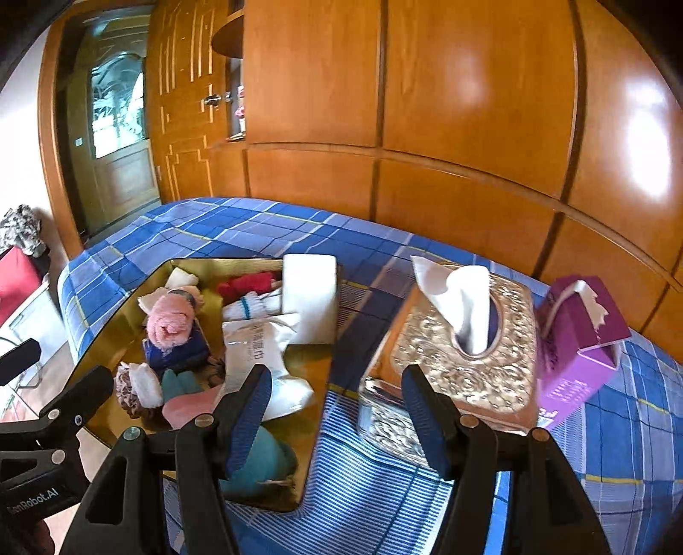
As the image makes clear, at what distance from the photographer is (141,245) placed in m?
0.493

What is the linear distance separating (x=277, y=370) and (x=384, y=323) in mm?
158

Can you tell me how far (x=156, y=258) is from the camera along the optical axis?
44.7cm

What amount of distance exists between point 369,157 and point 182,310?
1.485ft

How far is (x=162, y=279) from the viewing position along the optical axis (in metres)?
0.336

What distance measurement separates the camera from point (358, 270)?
1.311 ft

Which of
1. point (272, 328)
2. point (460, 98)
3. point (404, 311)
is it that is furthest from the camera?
point (460, 98)

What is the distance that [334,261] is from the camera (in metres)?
0.290

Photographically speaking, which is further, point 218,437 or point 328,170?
point 328,170

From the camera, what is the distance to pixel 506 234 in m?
0.424

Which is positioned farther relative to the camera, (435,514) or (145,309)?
(145,309)

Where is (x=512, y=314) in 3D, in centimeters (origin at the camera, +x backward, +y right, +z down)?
(-17.1, 13.8, 1.2)

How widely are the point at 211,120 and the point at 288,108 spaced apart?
0.905 metres

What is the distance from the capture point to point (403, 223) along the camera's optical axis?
0.531 meters

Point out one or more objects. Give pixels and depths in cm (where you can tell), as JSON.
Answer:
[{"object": "purple tissue box", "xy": [576, 342]}, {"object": "wipes pack", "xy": [256, 346], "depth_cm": 21.2}, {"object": "bed", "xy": [256, 231], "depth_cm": 51.2}, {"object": "ornate tissue box", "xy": [461, 363], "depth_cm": 14.3}]

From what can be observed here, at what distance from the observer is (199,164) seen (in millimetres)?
1232

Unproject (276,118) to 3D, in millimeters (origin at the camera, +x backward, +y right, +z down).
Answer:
(-519, -143, -438)

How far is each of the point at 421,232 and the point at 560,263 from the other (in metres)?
0.314
